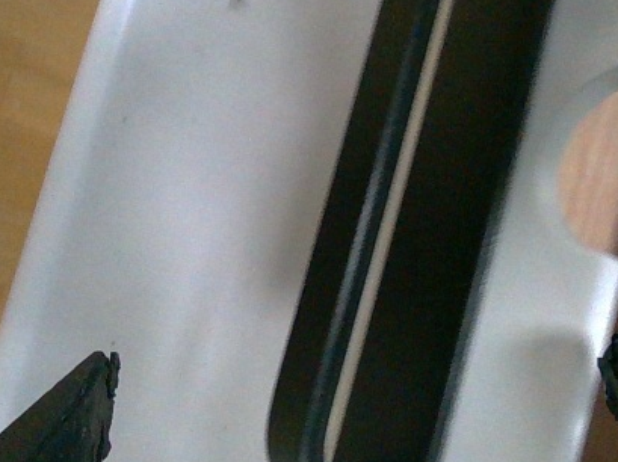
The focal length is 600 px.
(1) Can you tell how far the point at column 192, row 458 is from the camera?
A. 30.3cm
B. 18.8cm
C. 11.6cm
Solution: A.
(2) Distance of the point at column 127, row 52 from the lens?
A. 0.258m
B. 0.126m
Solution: A.
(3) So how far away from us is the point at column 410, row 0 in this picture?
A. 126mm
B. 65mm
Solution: A.
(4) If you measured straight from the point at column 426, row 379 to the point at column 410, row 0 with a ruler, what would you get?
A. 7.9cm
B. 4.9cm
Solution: A.
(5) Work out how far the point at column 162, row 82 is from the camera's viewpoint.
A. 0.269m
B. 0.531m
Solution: A.
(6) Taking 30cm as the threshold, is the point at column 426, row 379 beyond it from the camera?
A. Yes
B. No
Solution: B.
